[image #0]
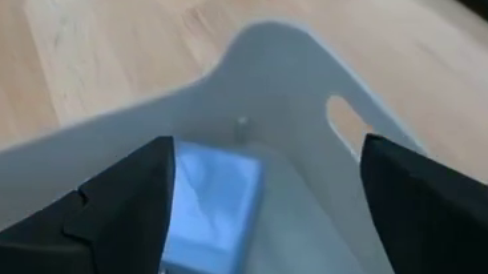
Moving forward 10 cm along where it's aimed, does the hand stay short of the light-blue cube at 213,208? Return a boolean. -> false
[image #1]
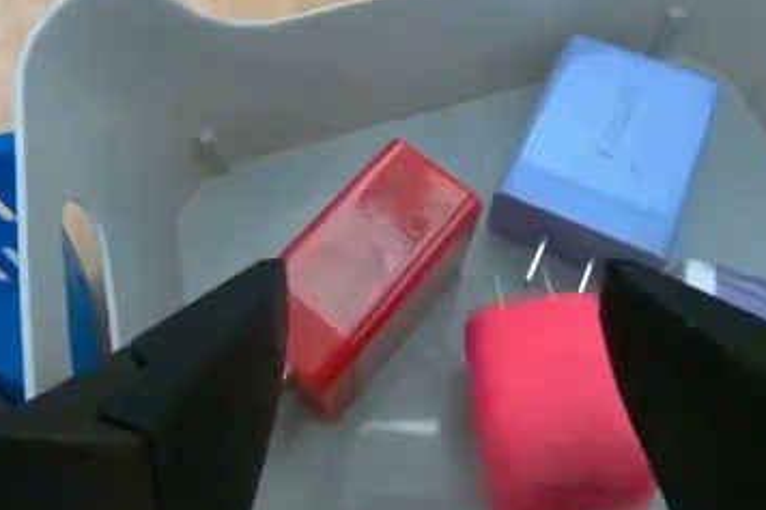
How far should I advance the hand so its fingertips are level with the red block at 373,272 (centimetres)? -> about 3.5 cm
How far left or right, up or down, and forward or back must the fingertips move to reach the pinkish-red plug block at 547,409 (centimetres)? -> 2.4 cm to the right; 3.9 cm down; 1.8 cm forward
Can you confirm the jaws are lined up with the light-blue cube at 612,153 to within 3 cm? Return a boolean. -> false
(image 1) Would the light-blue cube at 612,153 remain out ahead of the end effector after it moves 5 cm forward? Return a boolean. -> true
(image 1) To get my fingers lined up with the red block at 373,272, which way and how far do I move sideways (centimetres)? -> 1.1 cm to the left
